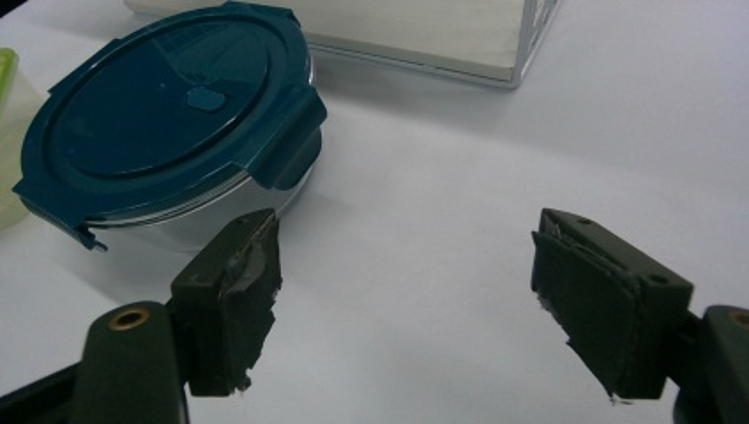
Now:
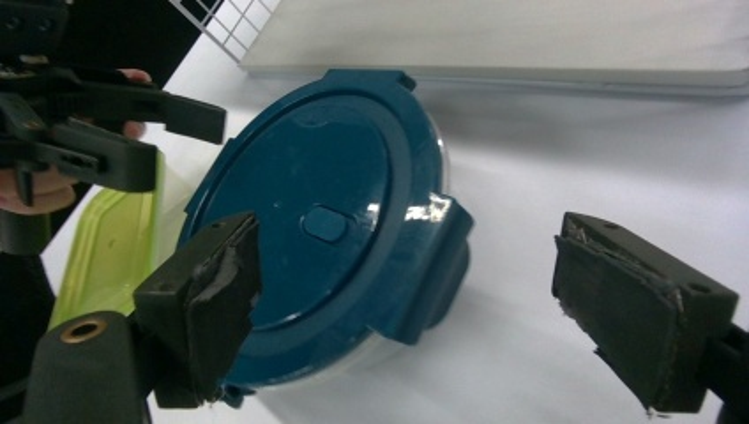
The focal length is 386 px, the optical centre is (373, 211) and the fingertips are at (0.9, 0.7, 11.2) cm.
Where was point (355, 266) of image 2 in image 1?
[228, 128]
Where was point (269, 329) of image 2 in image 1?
[123, 175]
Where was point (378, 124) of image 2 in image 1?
[265, 42]
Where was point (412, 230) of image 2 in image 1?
[280, 102]
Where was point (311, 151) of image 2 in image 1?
[202, 53]
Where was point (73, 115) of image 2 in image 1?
out of view
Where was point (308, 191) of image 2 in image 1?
[194, 78]
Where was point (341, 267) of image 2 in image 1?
[215, 128]
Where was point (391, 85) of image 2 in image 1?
[281, 18]
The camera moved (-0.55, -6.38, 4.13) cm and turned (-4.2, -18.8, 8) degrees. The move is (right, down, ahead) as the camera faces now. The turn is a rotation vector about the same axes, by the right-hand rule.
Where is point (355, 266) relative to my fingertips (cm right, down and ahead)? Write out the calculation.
Match in image 1: (228, 128)
Lens distortion: small
Corrected for the turn = (228, 128) rotated by (4.2, 18.8, -8) degrees = (348, 116)
Disparity in y = 116 − 266 = -150 px
Pixels from centre = 116 − 211 = -95 px
Depth = (focal length × move down − pixels from centre × move ahead) ÷ disparity = (386 × (-6.38) − (-95) × 4.13) ÷ (-150) = (-2462.68 − (-392.35)) ÷ (-150) = -2070.33 ÷ (-150) = 13.8 cm
Right of the camera = (x − centre x) × depth ÷ focal length = (355 − 373) × 13.8 ÷ 386 = -0.6 cm
Down from the camera = (y − centre y) × depth ÷ focal length = (266 − 211) × 13.8 ÷ 386 = 2.0 cm
Offset = (right, down, depth) − fingertips = (-0.6, 2.0, 13.8) − (0.9, 0.7, 11.2) = (-1.5, 1.3, 2.6) cm
If I closed now, would that point be between the fingertips? no
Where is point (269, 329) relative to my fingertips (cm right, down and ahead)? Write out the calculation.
Match in image 1: (123, 175)
Lens distortion: small
Corrected for the turn = (123, 175) rotated by (4.2, 18.8, -8) degrees = (271, 176)
Disparity in y = 176 − 329 = -153 px
Pixels from centre = 176 − 211 = -35 px
Depth = (focal length × move down − pixels from centre × move ahead) ÷ disparity = (386 × (-6.38) − (-35) × 4.13) ÷ (-153) = (-2462.68 − (-144.55)) ÷ (-153) = -2318.13 ÷ (-153) = 15.2 cm
Right of the camera = (x − centre x) × depth ÷ focal length = (269 − 373) × 15.2 ÷ 386 = -4.1 cm
Down from the camera = (y − centre y) × depth ÷ focal length = (329 − 211) × 15.2 ÷ 386 = 4.6 cm
Offset = (right, down, depth) − fingertips = (-4.1, 4.6, 15.2) − (0.9, 0.7, 11.2) = (-5.0, 3.9, 4.0) cm
If I closed now, would that point be between the fingertips? no
